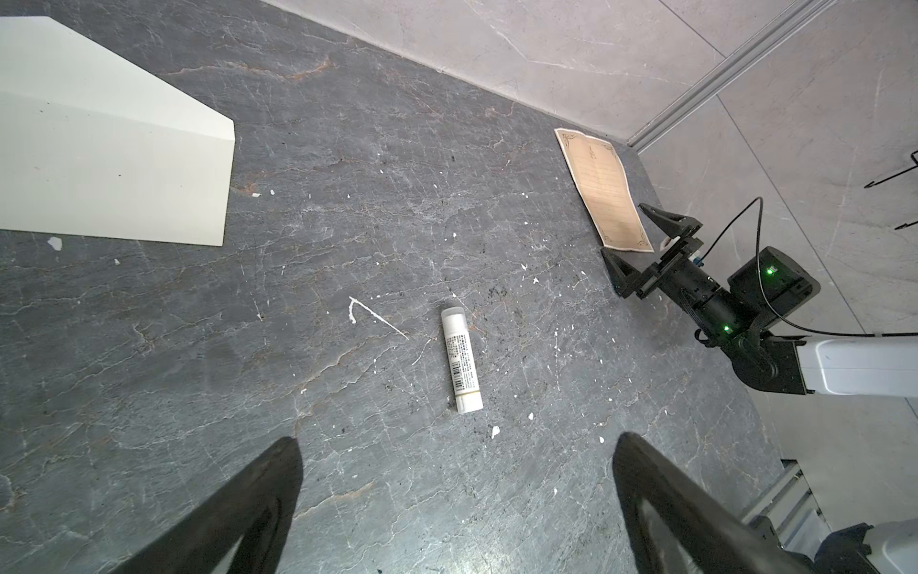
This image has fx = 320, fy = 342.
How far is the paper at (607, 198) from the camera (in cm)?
64.8
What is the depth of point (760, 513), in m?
0.498
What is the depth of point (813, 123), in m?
0.607
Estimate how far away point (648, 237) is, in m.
0.680
